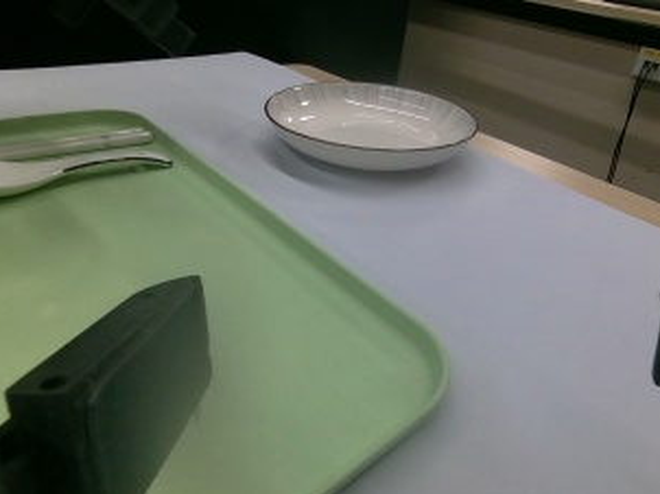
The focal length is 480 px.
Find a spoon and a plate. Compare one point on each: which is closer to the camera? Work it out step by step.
Spoon: pixel (44, 167), depth ~ 30.4 cm
Plate: pixel (370, 121), depth ~ 46.1 cm
Compare the depths: 30.4 < 46.1
Closer to the camera: spoon
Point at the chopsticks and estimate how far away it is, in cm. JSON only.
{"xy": [62, 143], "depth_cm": 34.6}
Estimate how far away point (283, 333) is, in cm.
21.6
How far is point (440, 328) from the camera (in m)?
0.23
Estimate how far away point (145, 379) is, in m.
0.06
